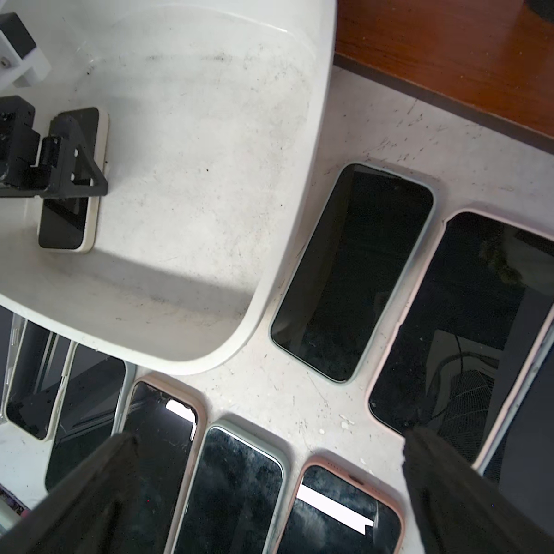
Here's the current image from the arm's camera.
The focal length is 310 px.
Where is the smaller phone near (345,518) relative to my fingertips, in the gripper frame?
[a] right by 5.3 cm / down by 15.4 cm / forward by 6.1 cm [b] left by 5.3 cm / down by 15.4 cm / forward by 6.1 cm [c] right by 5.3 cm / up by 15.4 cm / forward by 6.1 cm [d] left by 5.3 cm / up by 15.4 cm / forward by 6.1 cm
[a] right by 5.3 cm / down by 15.4 cm / forward by 6.1 cm
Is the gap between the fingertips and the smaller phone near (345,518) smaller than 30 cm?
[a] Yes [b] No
[a] Yes
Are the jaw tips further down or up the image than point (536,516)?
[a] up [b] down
[a] up
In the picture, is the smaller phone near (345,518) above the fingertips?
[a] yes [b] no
[b] no
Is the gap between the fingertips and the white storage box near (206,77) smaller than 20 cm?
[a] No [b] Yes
[a] No
